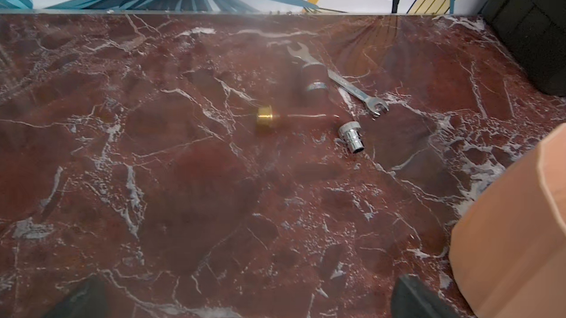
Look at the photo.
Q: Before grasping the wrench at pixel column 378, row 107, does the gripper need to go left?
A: No.
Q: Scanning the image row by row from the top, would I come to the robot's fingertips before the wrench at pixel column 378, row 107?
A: No.
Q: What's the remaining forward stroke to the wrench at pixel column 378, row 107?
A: 27.3 cm.
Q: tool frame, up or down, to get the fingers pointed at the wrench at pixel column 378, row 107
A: Down.
